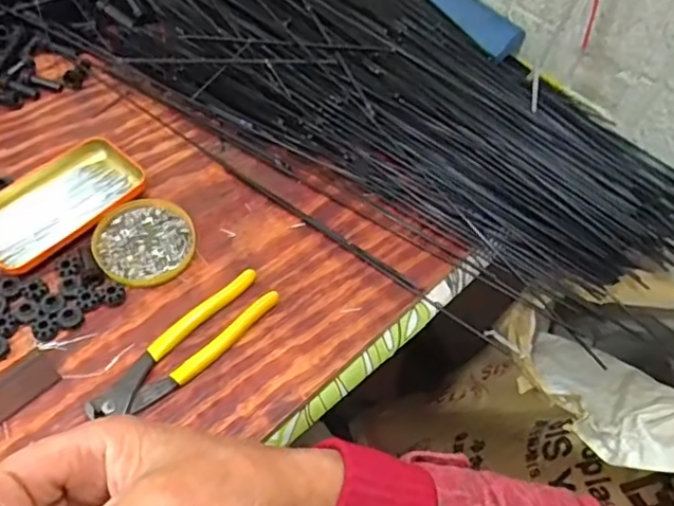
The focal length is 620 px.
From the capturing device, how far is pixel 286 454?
271mm

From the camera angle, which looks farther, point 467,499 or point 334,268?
point 334,268

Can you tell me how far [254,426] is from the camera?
0.457 meters

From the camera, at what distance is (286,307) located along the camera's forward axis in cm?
51.8

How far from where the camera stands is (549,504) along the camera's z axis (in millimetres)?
337

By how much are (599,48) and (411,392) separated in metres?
0.773

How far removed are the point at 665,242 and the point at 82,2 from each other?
0.666 m

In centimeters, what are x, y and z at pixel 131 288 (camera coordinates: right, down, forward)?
(-17.1, 3.0, 51.7)

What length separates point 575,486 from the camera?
719mm

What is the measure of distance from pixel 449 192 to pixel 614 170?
0.570 ft

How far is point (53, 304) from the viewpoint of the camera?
0.494m

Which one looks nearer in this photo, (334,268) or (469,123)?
(334,268)

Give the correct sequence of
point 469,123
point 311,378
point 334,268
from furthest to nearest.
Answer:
point 469,123 → point 334,268 → point 311,378

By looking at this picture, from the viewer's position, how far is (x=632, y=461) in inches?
20.22

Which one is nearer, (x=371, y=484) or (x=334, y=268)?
(x=371, y=484)

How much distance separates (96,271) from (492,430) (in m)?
0.634

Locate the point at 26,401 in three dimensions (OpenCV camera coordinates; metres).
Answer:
(-0.227, 0.109, 0.454)

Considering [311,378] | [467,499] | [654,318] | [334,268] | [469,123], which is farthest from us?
[654,318]

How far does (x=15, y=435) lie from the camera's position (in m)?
0.443

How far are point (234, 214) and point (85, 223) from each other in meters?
0.130

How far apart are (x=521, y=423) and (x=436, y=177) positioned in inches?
17.81

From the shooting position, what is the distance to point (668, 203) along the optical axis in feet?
2.040

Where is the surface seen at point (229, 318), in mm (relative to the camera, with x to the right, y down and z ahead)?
(-88, 53, 506)
